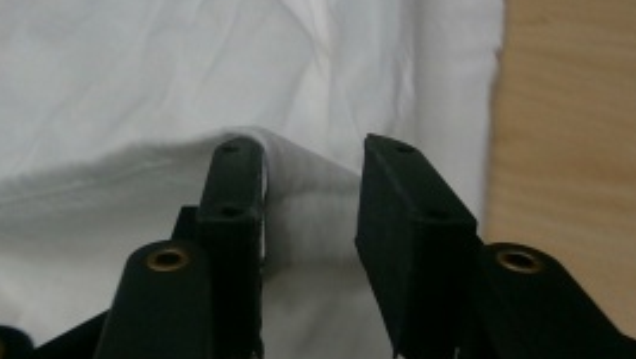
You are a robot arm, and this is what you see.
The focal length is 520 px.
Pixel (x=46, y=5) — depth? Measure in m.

Pixel (x=46, y=5) sits about 0.329 meters away.

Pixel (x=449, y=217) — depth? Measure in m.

Pixel (x=449, y=217) sits about 0.078 meters away.

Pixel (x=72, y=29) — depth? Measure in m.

Pixel (x=72, y=29) sits about 0.312 meters away.

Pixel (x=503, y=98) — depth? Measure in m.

Pixel (x=503, y=98) sits about 0.271 meters away.

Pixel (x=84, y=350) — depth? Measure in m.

Pixel (x=84, y=350) sits about 0.063 meters away.

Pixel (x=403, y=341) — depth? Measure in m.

Pixel (x=403, y=341) sits about 0.081 meters away.

